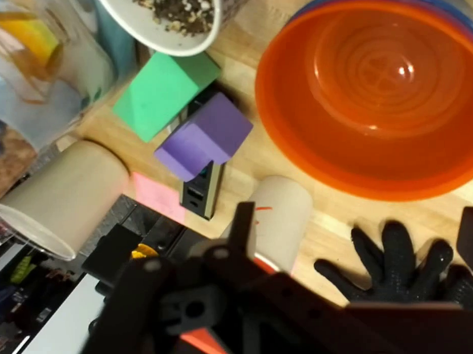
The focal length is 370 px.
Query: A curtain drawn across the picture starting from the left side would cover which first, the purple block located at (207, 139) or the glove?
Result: The purple block.
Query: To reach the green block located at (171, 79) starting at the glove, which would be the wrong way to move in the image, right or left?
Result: Right.
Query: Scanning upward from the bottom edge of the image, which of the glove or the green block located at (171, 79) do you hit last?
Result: The green block.
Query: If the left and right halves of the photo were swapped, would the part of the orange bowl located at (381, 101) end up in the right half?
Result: No.
